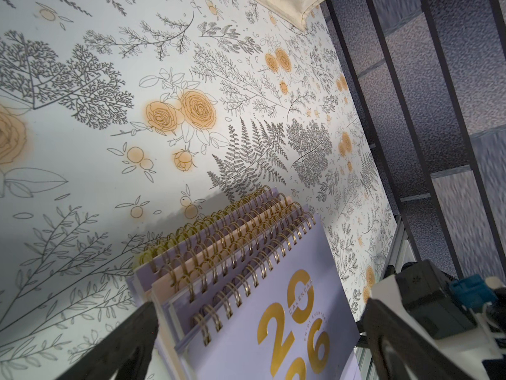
end effector approach offset of the top cover @ (248,342) = 1.2 cm
wrist frame vert delta from the gripper's centerline to the top cover @ (248,342) = down 4.6 cm
the top cover @ (248,342) lateral position vs fingertips = left 0.6 cm
